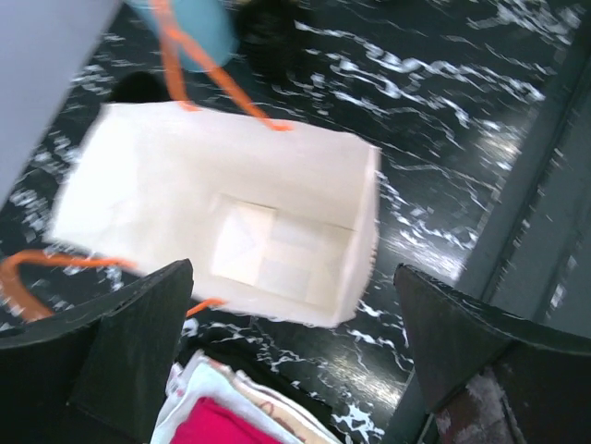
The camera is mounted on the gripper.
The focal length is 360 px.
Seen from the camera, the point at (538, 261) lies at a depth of 427 millimetres.
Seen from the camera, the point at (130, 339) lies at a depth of 96 millimetres.
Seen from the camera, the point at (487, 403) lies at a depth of 79 millimetres.
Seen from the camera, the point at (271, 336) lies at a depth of 478 millimetres.
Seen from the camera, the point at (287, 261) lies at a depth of 486 millimetres.
